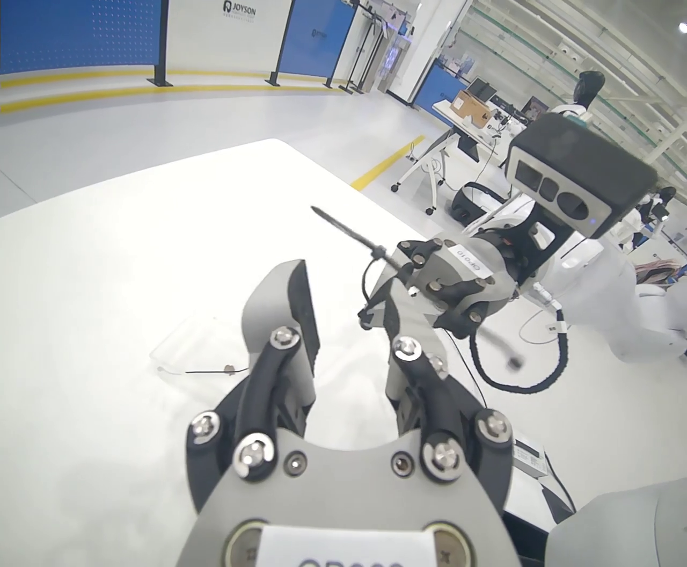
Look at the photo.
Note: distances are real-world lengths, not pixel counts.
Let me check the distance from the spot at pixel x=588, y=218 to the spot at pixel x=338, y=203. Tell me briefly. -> Straight line: 56 cm.
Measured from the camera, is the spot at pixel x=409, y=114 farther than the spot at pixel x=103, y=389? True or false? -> true
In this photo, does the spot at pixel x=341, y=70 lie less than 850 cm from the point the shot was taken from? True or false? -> true
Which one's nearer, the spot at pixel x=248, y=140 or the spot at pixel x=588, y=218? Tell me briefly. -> The spot at pixel x=588, y=218, I think.
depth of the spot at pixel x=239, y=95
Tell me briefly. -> Roughly 239 cm from the viewpoint.
